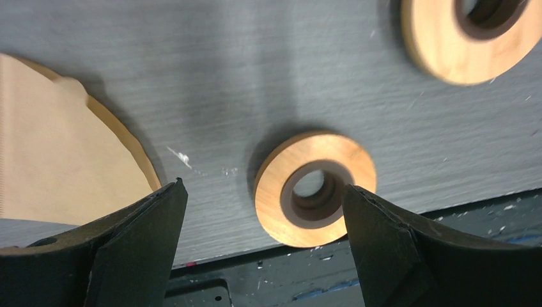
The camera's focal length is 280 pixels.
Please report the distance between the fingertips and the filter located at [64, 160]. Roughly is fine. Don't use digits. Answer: thirteen centimetres
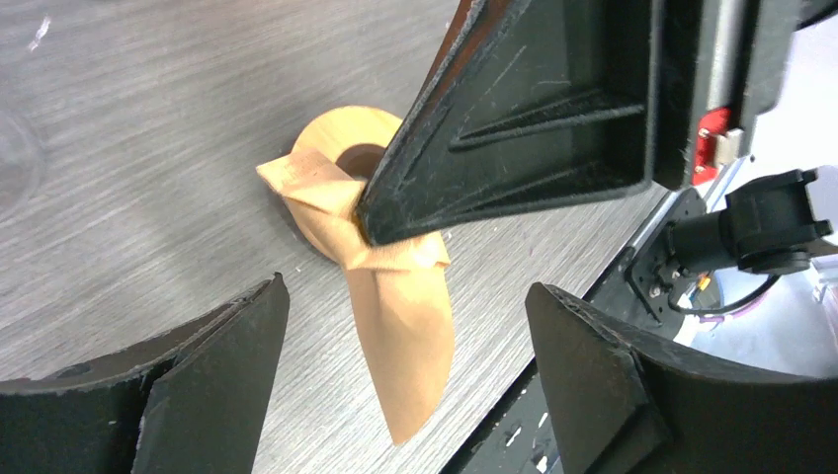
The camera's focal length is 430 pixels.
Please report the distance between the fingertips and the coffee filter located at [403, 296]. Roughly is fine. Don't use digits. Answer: one centimetre
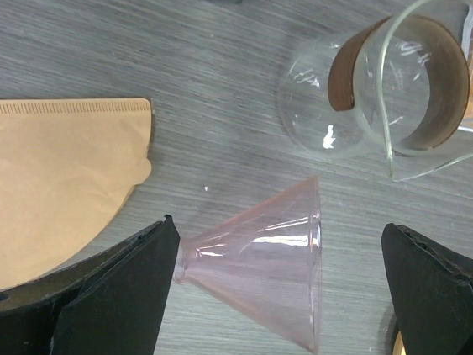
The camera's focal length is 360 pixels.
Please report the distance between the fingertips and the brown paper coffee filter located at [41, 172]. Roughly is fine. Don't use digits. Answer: seventeen centimetres
